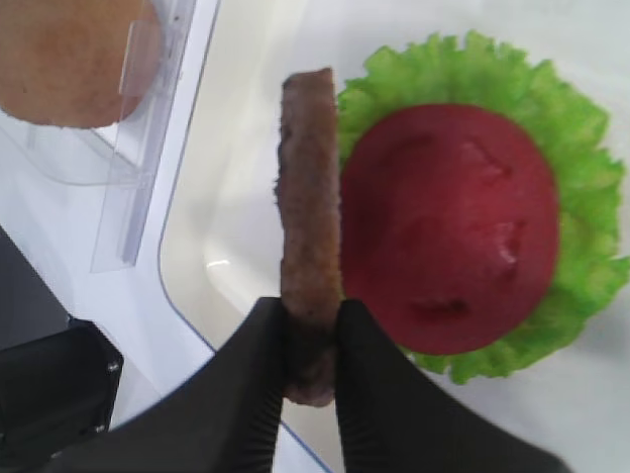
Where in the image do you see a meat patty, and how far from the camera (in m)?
(309, 219), 0.107 m

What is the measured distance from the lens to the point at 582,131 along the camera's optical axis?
142 millimetres

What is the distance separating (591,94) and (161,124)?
225 millimetres

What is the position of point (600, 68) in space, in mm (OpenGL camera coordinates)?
(87, 51, -150)

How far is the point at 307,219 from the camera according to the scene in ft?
0.353

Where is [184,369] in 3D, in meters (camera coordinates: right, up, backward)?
(-0.082, -0.084, -0.315)

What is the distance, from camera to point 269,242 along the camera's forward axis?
0.816 ft

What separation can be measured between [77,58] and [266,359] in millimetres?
220

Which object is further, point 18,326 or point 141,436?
point 18,326

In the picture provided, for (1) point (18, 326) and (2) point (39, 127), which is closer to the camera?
(2) point (39, 127)

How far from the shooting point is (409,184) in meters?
0.162

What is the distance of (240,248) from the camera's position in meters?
0.264

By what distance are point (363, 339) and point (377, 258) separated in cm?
7.6

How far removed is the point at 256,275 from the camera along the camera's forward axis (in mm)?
259

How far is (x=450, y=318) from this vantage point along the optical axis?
16.2 centimetres

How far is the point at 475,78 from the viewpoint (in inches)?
6.38

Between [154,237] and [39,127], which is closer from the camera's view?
[154,237]

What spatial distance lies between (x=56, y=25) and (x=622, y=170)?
0.243 meters
